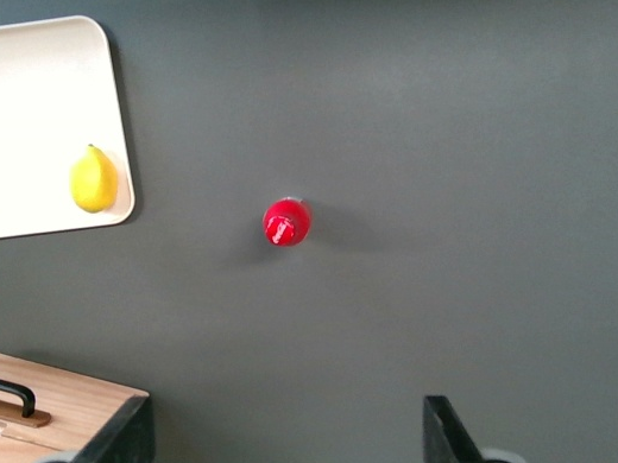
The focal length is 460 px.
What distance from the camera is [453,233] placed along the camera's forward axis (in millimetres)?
605

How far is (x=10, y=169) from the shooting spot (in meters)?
0.61

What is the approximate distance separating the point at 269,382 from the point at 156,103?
40.6cm

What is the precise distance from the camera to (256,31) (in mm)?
587

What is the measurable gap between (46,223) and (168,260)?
17.1 cm

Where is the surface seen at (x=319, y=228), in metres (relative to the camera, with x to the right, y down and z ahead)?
(0.013, -0.003, 0.609)

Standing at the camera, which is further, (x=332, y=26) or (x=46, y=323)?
(x=46, y=323)

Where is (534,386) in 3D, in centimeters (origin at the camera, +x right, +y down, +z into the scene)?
(31.5, 21.7, 62.6)

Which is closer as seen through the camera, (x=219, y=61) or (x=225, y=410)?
(x=219, y=61)

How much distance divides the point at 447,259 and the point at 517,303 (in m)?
0.12

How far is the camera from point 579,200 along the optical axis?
59.6 cm

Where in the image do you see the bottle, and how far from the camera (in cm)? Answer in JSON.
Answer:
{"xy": [284, 223], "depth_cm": 45.7}

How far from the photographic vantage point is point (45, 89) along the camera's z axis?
0.60 metres

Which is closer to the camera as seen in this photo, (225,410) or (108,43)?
(108,43)

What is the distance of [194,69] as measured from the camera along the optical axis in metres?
0.59

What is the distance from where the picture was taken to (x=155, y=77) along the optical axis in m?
0.59

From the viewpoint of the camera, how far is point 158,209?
61.2cm

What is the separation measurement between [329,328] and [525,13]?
473 mm
